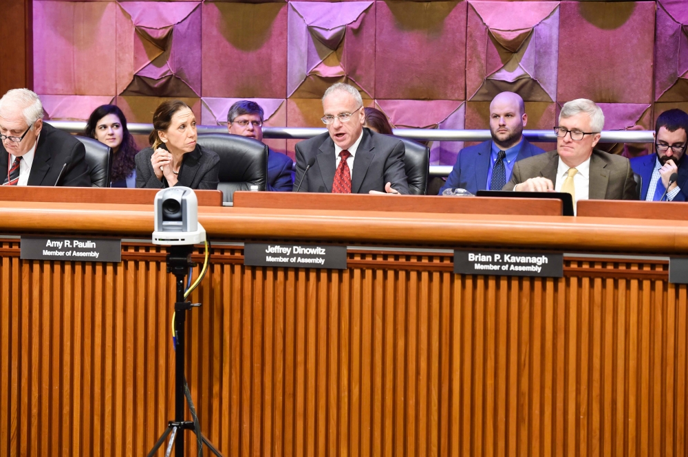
Question: narrower than 0.3 meters, the man wearing dark framed glasses at (576,160)? Yes or no?
Answer: No.

